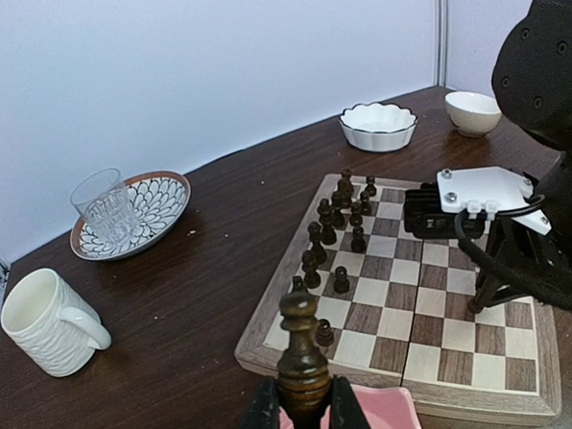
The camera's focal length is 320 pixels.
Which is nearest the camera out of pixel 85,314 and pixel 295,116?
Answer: pixel 85,314
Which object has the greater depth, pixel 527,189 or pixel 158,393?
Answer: pixel 158,393
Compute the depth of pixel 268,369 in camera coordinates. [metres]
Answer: 0.250
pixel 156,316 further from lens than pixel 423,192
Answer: Yep
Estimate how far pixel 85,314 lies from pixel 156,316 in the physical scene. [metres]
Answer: 0.088
